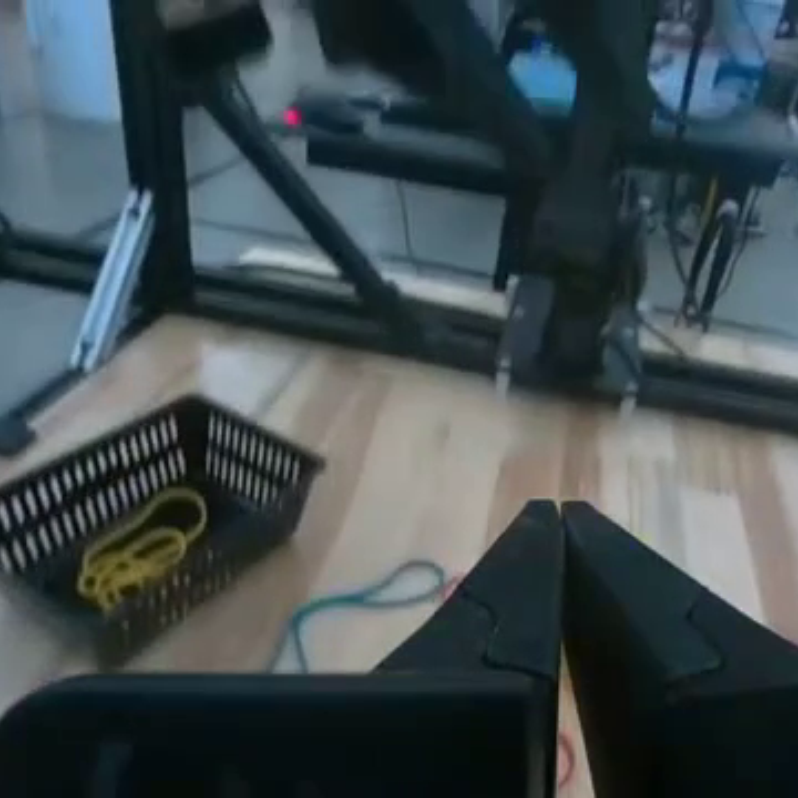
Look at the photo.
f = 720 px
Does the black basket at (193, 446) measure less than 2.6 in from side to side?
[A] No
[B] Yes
A
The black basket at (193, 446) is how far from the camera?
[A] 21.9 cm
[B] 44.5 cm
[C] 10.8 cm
B
